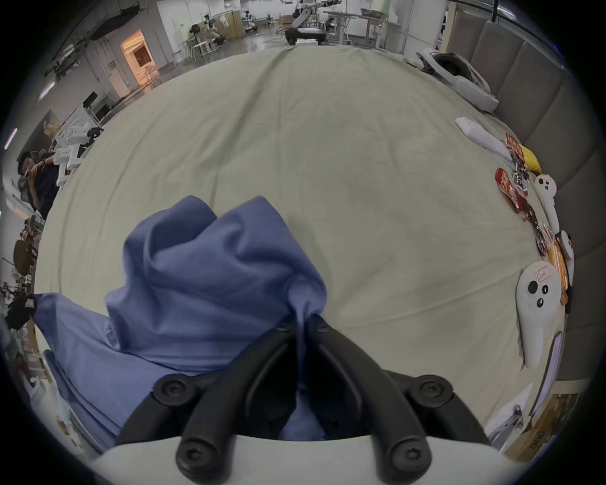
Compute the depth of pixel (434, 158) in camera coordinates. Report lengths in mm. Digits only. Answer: 144
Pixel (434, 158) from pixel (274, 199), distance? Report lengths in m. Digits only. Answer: 0.172
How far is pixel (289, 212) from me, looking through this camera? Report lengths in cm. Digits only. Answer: 12.6
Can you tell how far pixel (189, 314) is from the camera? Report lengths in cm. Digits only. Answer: 10.3
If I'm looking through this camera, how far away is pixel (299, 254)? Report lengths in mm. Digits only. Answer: 108
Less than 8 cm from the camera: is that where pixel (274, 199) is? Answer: no
